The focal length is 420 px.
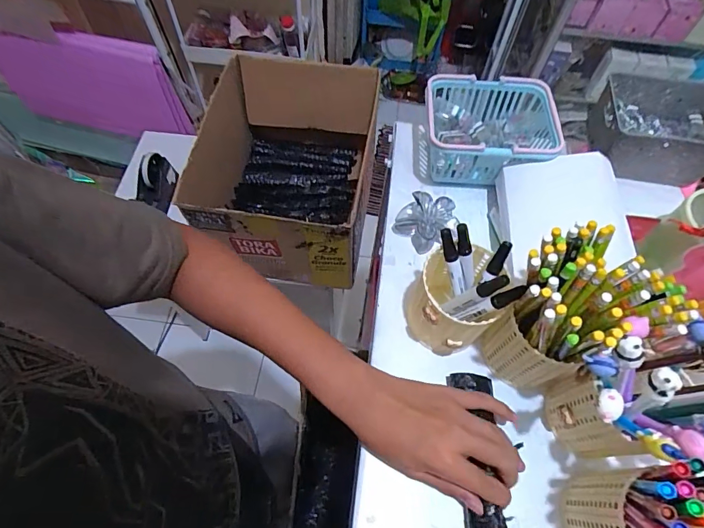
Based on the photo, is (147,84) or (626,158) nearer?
(626,158)

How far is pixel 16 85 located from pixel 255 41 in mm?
761

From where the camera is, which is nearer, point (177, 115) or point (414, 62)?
point (177, 115)

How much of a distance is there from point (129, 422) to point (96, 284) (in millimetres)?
122

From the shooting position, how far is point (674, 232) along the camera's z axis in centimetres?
43.1

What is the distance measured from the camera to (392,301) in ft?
1.572

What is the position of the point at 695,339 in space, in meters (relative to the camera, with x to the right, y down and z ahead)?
(0.262, 0.057, 0.317)

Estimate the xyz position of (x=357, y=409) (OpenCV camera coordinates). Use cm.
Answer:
(0.5, 13.2, 37.7)

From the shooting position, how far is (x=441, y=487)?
14.69 inches

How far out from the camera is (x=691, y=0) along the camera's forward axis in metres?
1.088

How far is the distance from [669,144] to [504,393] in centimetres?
33.7

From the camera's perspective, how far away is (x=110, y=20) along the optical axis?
3.348 feet

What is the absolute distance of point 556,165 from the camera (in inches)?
19.34

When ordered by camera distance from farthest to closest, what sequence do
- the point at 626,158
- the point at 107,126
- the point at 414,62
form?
1. the point at 414,62
2. the point at 107,126
3. the point at 626,158

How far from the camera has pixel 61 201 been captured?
339 mm

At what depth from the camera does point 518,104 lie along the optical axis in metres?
0.564

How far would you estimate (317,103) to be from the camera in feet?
2.937

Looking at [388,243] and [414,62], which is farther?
[414,62]

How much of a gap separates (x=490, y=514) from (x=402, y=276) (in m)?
0.251

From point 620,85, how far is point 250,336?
1.770 feet

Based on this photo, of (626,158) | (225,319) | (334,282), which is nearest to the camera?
(225,319)

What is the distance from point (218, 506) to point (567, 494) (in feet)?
1.166

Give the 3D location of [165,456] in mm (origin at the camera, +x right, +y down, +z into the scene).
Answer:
(-180, 185, 399)
